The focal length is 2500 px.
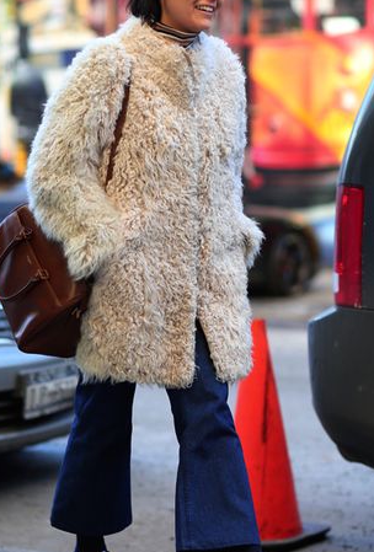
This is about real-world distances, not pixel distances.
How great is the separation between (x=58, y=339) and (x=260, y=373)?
2.04m

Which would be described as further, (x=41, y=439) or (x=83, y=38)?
(x=83, y=38)

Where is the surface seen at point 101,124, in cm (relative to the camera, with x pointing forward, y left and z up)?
(663, 23, 40)

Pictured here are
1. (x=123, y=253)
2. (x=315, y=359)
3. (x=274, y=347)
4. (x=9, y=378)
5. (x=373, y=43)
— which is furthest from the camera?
(x=373, y=43)

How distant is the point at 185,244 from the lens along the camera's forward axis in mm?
6724

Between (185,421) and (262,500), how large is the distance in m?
2.06

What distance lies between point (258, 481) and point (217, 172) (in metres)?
2.10

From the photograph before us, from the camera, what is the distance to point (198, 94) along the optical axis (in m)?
6.89

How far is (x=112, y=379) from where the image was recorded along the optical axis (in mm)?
6748

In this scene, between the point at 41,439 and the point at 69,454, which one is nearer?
the point at 69,454

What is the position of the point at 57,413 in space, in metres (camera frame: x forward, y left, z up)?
(10.22, 0.53, -0.56)

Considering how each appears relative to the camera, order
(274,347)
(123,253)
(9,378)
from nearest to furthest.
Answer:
(123,253) < (9,378) < (274,347)

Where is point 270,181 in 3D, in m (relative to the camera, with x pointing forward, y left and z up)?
(27.64, -0.92, 1.05)

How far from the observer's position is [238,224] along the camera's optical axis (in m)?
6.98

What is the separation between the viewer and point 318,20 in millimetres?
27307

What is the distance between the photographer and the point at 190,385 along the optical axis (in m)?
6.68

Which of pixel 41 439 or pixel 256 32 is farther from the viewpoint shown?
pixel 256 32

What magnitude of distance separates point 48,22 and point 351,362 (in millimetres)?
23546

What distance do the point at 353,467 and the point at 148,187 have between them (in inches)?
183

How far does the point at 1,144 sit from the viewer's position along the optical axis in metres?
31.4

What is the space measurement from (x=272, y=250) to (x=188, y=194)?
50.7ft

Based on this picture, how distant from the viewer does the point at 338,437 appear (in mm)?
7800

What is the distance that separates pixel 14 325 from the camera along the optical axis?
6.89m
